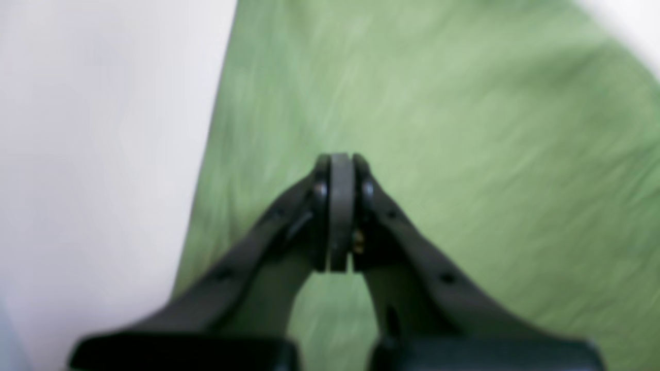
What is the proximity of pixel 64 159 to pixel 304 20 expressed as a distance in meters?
0.160

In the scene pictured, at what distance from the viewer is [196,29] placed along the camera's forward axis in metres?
0.162

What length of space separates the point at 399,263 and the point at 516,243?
7.04 inches

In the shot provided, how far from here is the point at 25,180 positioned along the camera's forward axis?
0.151 meters

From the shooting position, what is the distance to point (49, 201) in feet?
0.506

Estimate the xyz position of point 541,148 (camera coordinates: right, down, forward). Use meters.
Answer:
(0.154, -0.030, 0.209)

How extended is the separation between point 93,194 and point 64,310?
70mm

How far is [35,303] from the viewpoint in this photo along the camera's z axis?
15.5cm

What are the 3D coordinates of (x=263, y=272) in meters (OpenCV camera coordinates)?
(-0.018, 0.020, 0.068)

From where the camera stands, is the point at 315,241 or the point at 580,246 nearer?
the point at 315,241

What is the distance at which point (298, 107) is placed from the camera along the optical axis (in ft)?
0.575

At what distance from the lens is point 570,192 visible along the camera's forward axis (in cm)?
21.5

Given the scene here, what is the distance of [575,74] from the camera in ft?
0.692

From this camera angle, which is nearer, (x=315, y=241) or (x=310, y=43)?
(x=315, y=241)

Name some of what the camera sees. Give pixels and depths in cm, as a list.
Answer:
- green fabric (464, 128): 19.8 cm

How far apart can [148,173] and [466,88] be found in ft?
0.698

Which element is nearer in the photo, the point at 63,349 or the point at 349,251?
the point at 349,251

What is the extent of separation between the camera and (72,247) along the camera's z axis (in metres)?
0.157
